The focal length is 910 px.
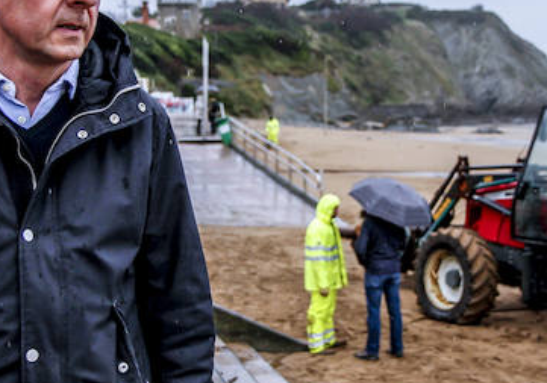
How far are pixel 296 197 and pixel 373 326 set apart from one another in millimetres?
10856

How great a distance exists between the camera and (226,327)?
7.76 m

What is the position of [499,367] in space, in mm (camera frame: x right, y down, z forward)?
(1829, 1430, 7261)

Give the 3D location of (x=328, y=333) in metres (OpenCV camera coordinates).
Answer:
(0.48, 1.24, 7.92)

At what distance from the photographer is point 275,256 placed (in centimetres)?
1250

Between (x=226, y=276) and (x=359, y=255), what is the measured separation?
3.69 m

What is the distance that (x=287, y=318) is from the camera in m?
9.01

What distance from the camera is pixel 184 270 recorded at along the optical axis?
2.00 metres

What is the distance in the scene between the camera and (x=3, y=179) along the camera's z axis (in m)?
1.84

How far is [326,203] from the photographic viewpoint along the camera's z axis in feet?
25.3

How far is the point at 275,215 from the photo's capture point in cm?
1634

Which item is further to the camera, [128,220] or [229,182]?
[229,182]

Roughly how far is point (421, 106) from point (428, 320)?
70.9m

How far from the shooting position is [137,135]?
1.95 metres

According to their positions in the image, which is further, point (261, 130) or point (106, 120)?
point (261, 130)

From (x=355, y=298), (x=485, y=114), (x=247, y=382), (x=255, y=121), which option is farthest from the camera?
(x=485, y=114)

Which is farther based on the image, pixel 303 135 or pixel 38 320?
pixel 303 135

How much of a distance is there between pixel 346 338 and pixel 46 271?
667 centimetres

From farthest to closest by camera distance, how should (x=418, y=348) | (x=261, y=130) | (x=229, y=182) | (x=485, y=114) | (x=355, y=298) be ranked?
(x=485, y=114), (x=261, y=130), (x=229, y=182), (x=355, y=298), (x=418, y=348)

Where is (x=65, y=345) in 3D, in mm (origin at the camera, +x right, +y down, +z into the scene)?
(-398, 300, 1829)

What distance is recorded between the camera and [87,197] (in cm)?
187

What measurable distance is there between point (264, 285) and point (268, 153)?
11827mm

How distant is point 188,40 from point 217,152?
5000 centimetres
